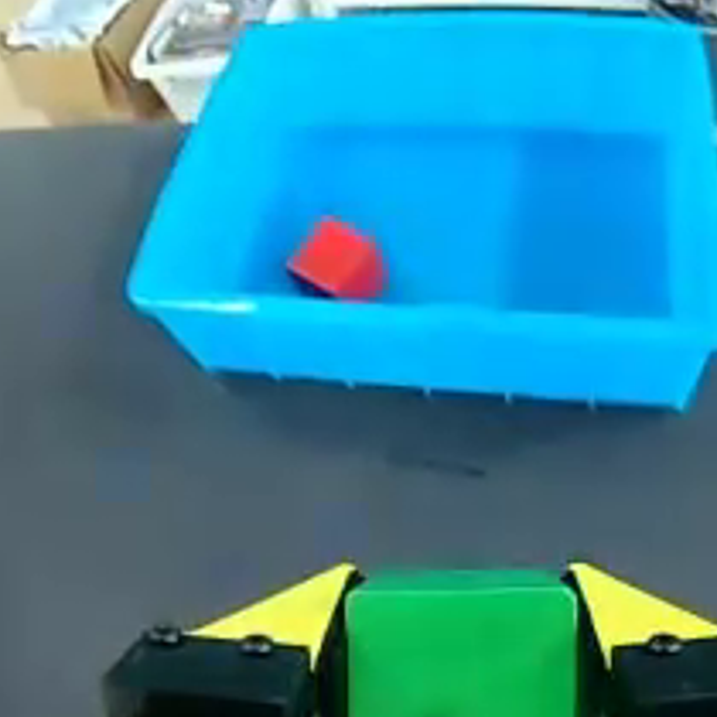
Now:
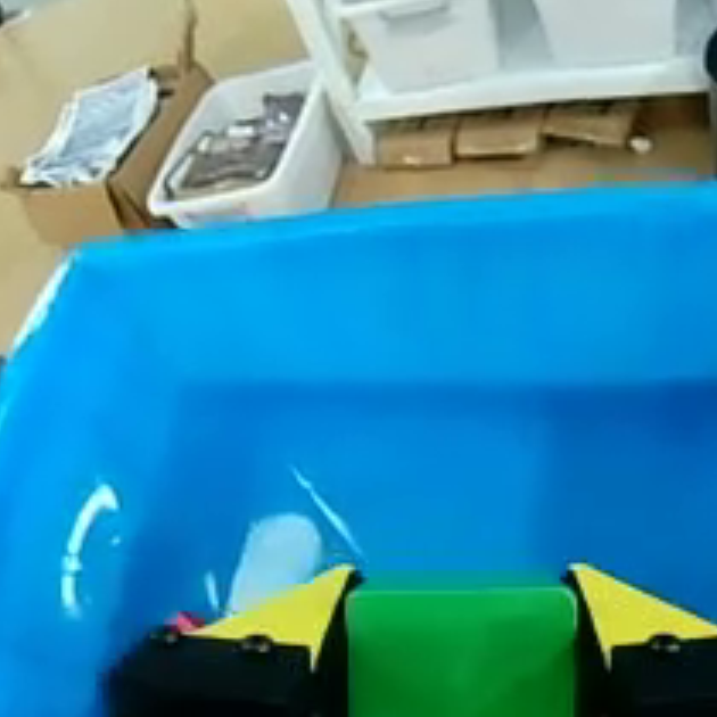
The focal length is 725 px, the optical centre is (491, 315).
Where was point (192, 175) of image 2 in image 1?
[173, 44]
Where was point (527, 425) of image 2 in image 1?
[522, 150]
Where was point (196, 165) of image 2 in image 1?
[176, 35]
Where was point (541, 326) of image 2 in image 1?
[536, 92]
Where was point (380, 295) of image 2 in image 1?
[451, 67]
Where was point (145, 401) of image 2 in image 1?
[277, 133]
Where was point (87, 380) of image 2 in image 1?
[253, 109]
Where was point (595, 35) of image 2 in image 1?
out of view
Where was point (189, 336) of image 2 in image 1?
[320, 90]
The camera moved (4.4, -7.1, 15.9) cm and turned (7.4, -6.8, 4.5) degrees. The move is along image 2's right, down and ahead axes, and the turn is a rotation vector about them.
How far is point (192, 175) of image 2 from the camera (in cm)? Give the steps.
Match in image 1: (173, 44)
Lens distortion: too large to triangulate
Depth by eye ≈ 137.9 cm
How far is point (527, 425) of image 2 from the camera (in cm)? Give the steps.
Match in image 1: (522, 150)
Lens distortion: small
With the camera's turn undone = (522, 150) rotated by (-7.4, 6.8, -4.5) degrees = (598, 240)
Disparity in y = 240 − 425 = -185 px
Pixels from centre = 240 − 315 = -75 px
Depth = (focal length × move down − pixels from centre × move ahead) / disparity = (725 × (-7.1) − (-75) × 15.9) / (-185) = (-5147.5 − (-1192.5)) / (-185) = -3955 / (-185) = 21.4 cm
